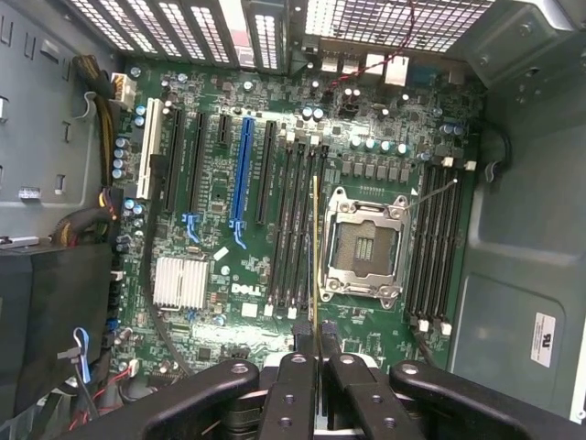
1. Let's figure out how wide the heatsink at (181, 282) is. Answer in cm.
4.6 cm
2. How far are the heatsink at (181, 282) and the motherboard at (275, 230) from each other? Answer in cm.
9.4 cm
